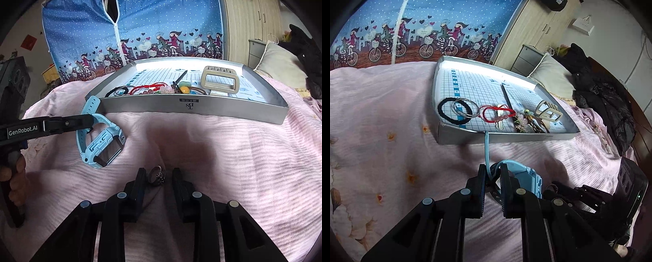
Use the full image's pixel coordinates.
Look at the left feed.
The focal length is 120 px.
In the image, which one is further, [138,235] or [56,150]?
[56,150]

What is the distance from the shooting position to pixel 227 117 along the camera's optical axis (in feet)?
0.485

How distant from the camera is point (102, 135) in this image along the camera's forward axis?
4.88 inches

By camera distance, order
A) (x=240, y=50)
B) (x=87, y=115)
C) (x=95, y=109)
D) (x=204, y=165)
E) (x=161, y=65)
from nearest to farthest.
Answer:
1. (x=204, y=165)
2. (x=87, y=115)
3. (x=95, y=109)
4. (x=161, y=65)
5. (x=240, y=50)

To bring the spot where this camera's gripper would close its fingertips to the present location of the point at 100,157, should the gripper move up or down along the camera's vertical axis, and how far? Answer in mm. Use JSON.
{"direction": "up", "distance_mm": 19}

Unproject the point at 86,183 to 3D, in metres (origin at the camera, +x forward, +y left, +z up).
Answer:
(0.118, 0.084, -0.049)

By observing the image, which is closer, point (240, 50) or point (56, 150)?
point (56, 150)

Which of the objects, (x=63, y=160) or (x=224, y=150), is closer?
(x=224, y=150)

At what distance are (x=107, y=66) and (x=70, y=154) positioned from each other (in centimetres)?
93.3

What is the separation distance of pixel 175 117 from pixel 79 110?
0.692 feet

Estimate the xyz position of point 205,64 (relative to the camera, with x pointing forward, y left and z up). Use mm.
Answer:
(292, -133, 220)

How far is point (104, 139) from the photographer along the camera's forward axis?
12.3 cm

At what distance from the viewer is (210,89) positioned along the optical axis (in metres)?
0.174

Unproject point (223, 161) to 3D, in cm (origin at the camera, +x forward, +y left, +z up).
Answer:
(11.1, -6.4, -2.2)

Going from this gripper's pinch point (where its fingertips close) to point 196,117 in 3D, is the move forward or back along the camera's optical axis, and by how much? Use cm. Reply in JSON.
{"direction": "forward", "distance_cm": 2.7}

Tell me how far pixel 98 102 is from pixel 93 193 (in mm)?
130

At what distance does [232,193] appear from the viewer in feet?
0.289

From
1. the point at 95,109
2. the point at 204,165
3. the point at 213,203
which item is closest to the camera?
the point at 213,203

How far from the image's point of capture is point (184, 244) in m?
0.069

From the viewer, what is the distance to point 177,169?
4.33 inches

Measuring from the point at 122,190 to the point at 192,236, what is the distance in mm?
76

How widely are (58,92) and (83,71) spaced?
0.632 meters

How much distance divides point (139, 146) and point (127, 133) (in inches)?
1.24

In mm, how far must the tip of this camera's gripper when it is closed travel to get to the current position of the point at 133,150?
42

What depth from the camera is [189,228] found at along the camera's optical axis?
3.04 inches

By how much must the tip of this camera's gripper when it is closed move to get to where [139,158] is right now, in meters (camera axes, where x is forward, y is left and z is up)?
(0.005, 0.022, 0.017)

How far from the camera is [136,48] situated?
69.8 centimetres
